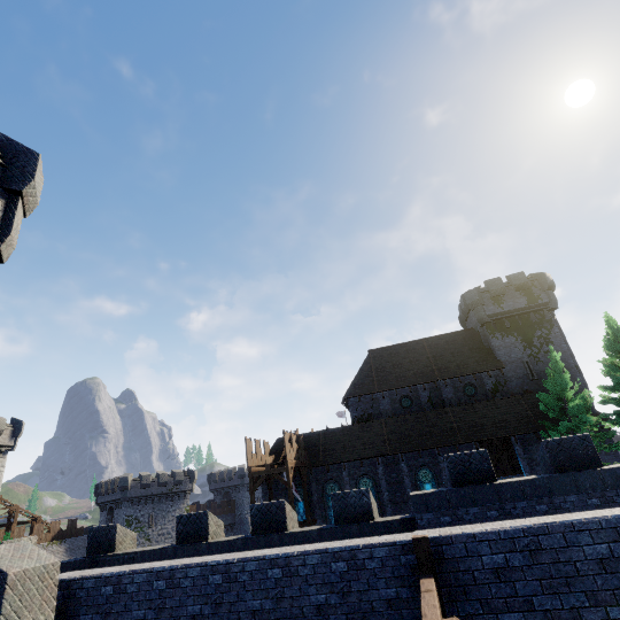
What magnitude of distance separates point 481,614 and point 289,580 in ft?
12.9

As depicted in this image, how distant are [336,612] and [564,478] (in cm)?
750

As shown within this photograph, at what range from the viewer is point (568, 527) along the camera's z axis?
7371 millimetres

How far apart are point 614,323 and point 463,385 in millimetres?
12635

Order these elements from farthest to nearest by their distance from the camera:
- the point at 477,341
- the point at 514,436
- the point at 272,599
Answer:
the point at 477,341 → the point at 514,436 → the point at 272,599

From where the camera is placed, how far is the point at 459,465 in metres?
11.9

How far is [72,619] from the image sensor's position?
8989mm

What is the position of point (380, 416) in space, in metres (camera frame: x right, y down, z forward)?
(6.93, 10.55, 36.06)

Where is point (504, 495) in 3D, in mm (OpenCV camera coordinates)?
(5711, 5481, 10817)

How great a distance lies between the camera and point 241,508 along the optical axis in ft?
205

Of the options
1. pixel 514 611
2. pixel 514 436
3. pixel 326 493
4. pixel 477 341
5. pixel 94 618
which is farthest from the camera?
pixel 477 341

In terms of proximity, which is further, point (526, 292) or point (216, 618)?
point (526, 292)

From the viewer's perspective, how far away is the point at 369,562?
793cm

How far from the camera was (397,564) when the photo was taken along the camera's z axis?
25.5 feet

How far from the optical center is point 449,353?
38.1m

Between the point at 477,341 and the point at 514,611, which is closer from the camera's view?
the point at 514,611

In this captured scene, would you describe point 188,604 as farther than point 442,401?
No

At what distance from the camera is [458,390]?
35180mm

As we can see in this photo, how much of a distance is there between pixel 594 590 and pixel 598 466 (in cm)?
529

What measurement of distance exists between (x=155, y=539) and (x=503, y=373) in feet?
165

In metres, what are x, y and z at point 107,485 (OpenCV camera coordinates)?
(-29.86, 25.96, 52.99)

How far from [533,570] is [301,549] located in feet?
15.8

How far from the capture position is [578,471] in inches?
429
